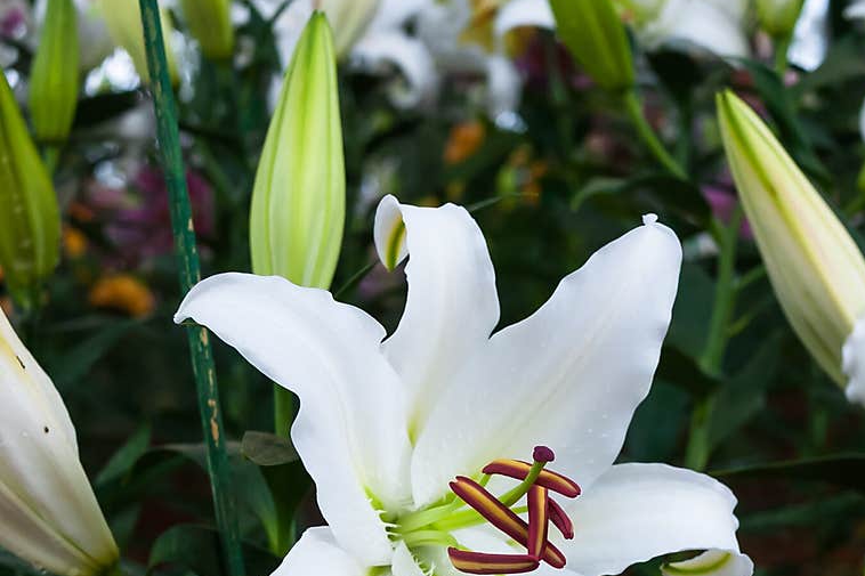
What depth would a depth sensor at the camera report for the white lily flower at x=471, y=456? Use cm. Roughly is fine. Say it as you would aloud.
Fifty-four centimetres

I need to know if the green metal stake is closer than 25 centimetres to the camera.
No

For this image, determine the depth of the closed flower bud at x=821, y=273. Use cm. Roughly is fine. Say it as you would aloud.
Fifty-nine centimetres

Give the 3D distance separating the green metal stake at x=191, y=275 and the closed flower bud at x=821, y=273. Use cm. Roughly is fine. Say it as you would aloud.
Twenty-two centimetres

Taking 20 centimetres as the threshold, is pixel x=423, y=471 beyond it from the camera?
Yes

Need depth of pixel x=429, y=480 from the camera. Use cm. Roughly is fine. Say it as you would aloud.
Fifty-four centimetres

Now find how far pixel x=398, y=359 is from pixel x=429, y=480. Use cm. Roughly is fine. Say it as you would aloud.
Four centimetres

